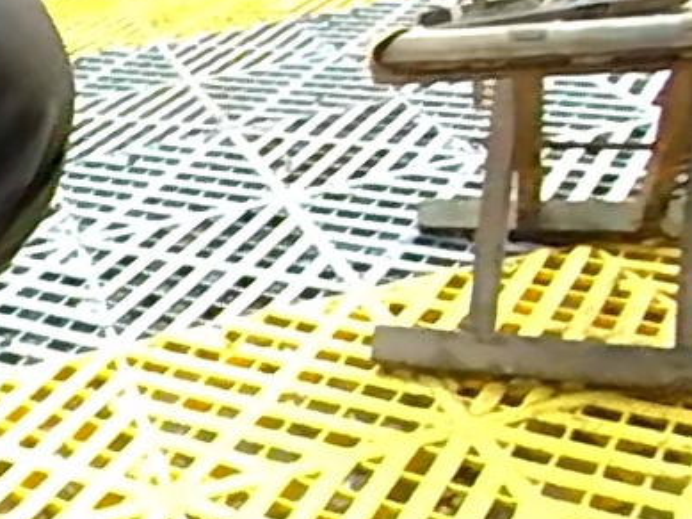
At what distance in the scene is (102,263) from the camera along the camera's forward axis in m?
1.001

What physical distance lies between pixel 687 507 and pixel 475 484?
12.0 cm

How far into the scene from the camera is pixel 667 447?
0.738 metres

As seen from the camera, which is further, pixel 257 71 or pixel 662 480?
pixel 257 71

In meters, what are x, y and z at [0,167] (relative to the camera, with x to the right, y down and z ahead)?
(-0.099, -0.027, 0.323)

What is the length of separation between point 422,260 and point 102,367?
288 mm

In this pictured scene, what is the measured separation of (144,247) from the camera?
1.028 m

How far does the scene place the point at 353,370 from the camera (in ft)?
2.735

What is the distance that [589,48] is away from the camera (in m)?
0.706

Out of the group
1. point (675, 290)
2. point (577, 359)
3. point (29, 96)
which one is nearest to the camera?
point (29, 96)

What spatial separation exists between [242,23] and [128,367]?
953 millimetres

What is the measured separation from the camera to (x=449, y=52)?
723 mm

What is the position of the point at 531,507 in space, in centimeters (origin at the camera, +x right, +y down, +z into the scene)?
(10.8, 14.7, 69.1)

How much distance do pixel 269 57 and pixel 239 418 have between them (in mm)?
868

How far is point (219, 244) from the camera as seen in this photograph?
1041 mm

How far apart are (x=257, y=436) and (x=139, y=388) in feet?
0.367

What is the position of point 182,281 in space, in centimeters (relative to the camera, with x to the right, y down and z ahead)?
(-14.0, 1.9, 97.2)

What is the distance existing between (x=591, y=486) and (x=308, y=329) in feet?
0.855

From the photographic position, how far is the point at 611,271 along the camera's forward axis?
3.153 ft

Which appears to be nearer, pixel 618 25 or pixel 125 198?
pixel 618 25

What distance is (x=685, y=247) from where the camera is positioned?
3.209ft

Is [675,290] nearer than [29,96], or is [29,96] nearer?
[29,96]

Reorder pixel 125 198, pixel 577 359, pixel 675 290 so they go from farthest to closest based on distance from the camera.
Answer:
pixel 125 198 > pixel 675 290 > pixel 577 359
